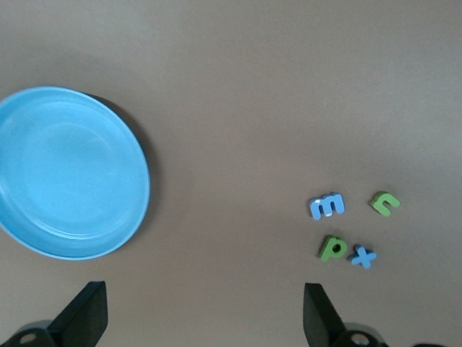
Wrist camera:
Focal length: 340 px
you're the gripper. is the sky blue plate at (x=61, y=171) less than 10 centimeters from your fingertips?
no
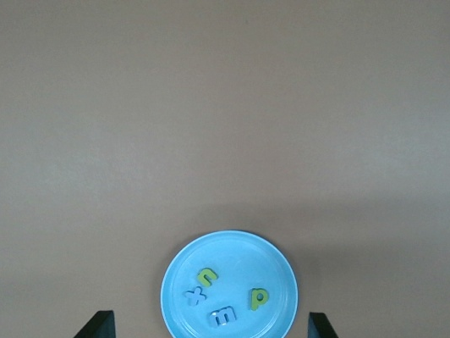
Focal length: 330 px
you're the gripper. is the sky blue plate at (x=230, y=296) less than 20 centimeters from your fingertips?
no
